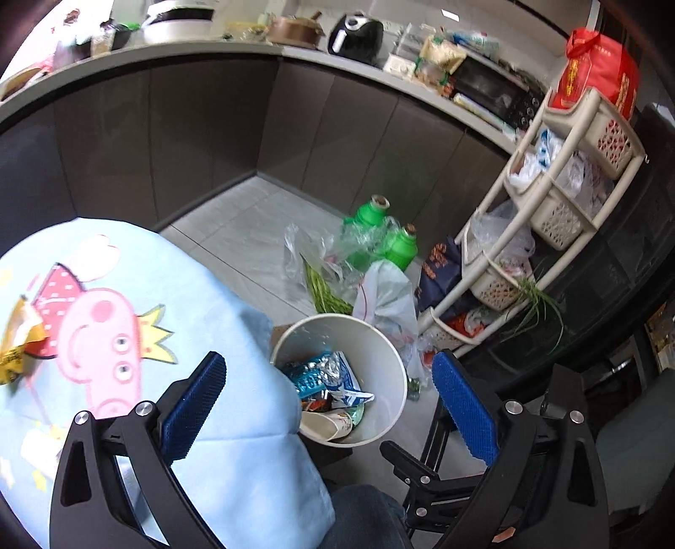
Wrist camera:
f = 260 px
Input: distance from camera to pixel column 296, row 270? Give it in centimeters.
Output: 94.5 cm
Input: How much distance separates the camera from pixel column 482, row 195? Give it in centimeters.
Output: 94.2 cm
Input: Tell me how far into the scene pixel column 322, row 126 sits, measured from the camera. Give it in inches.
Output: 42.0 in
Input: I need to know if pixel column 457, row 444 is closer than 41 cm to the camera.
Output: no
